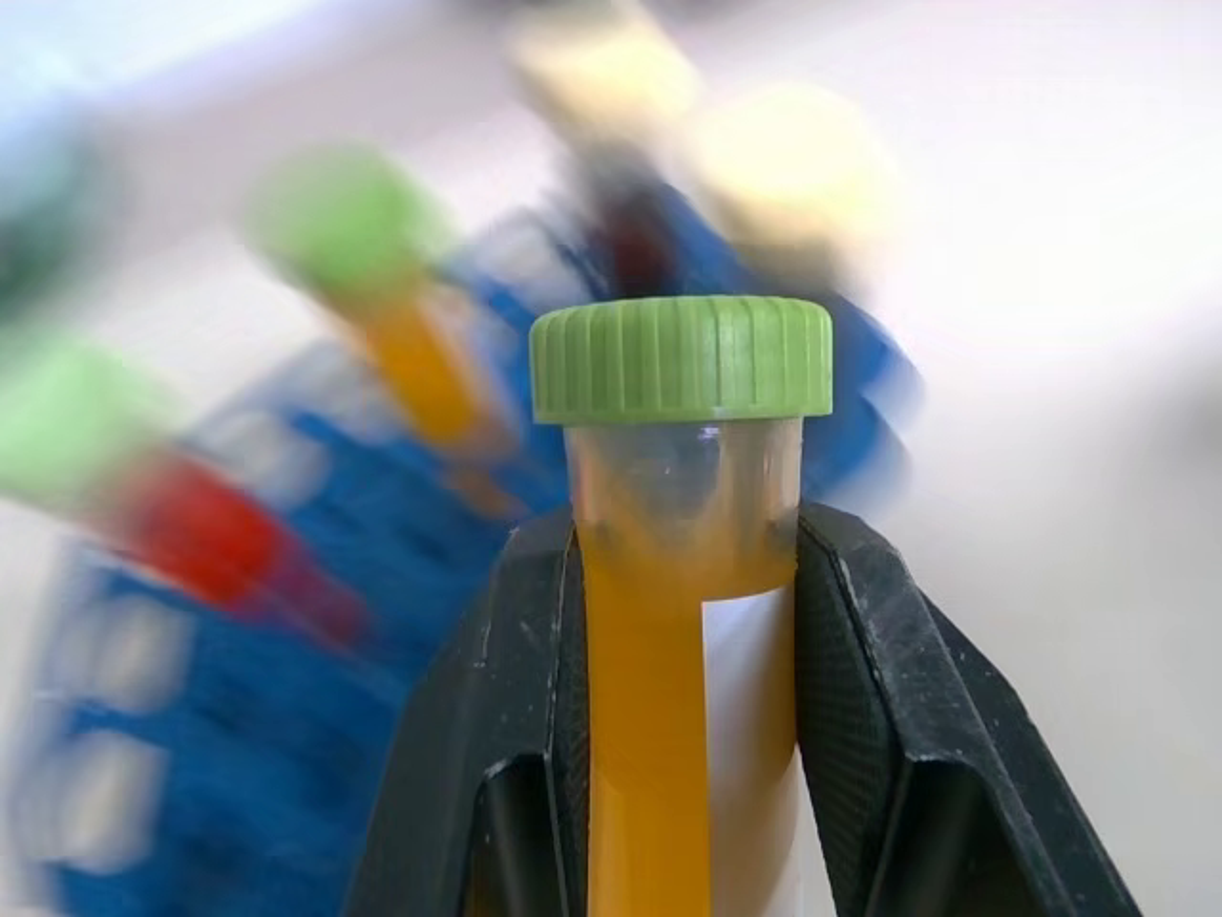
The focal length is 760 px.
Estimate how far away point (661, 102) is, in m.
0.182
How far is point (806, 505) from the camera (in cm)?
9.1
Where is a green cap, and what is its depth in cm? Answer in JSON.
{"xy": [690, 358], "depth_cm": 7.3}
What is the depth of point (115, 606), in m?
0.205
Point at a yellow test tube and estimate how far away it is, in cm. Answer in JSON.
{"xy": [680, 400], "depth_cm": 7.3}
